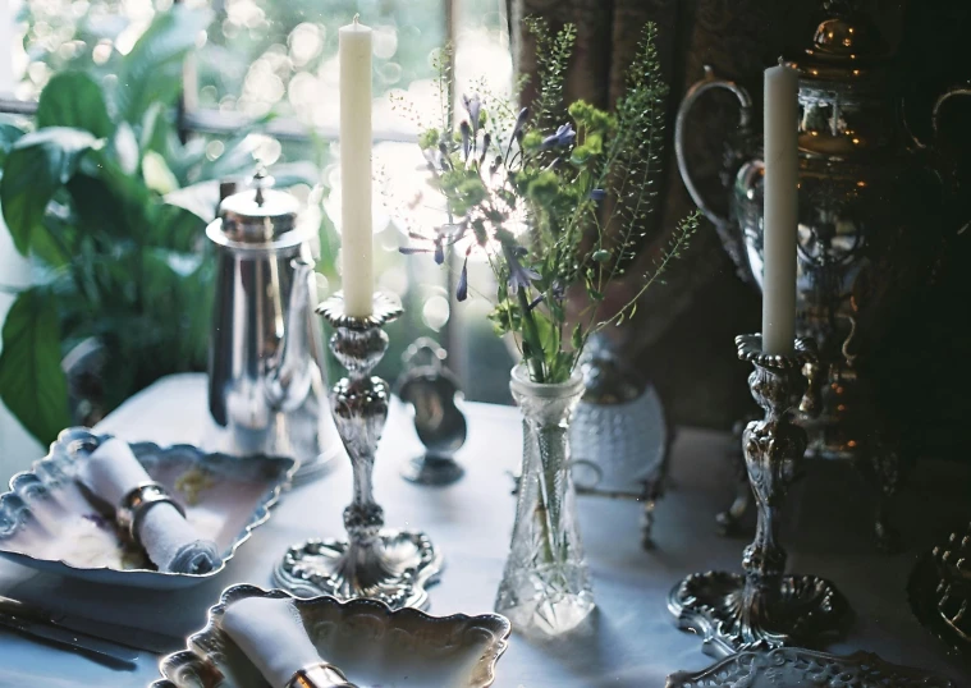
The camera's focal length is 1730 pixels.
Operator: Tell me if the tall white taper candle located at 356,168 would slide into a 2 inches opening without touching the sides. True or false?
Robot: true
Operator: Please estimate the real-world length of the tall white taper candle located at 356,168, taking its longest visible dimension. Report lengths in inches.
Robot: 8 inches
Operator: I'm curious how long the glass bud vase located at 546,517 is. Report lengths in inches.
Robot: 7 inches
